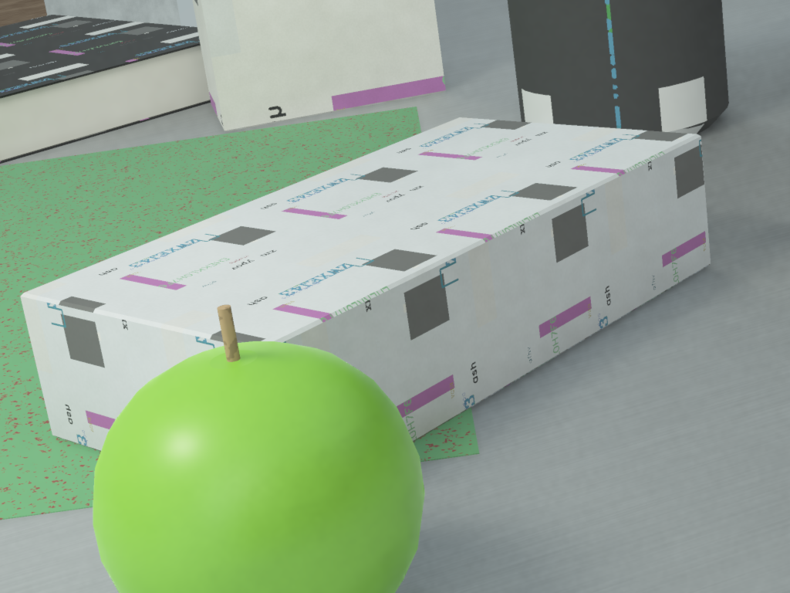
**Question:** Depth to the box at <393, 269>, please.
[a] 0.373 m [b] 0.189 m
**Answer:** a

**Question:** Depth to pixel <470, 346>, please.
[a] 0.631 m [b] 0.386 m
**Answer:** b

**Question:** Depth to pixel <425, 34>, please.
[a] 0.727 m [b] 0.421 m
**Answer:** a

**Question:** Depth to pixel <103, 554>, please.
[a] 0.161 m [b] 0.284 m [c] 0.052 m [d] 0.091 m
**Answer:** b

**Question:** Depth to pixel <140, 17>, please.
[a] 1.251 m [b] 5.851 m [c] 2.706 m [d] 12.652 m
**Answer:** b

